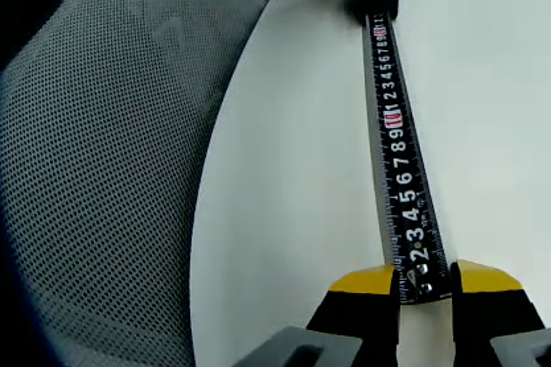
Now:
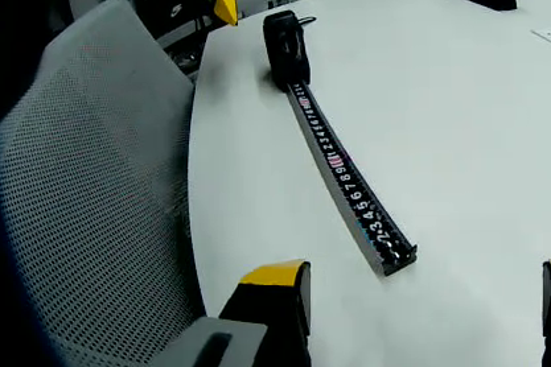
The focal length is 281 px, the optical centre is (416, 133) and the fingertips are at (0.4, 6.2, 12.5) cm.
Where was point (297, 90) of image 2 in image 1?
[377, 20]
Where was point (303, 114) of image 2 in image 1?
[371, 48]
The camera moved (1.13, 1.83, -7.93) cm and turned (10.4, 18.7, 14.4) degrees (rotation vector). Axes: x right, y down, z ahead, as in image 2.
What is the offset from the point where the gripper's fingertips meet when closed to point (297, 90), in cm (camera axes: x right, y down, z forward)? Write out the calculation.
Same point in image 1: (377, 20)
Lens distortion: too large to triangulate
Depth ≈ 29.4 cm
Right of the camera ≈ -13.4 cm
Down from the camera ≈ -4.9 cm
From the fingertips = (right, down, depth) - fingertips = (-13.4, -4.9, 29.4) - (0.4, 6.2, 12.5) = (-13.8, -11.1, 16.9) cm
Between the fingers? no
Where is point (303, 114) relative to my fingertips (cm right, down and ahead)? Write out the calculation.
Same point in image 1: (371, 48)
Lens distortion: too large to triangulate
Depth ≈ 26.6 cm
Right of the camera ≈ -11.4 cm
Down from the camera ≈ -2.0 cm
From the fingertips = (right, down, depth) - fingertips = (-11.4, -2.0, 26.6) - (0.4, 6.2, 12.5) = (-11.8, -8.2, 14.1) cm
Between the fingers? no
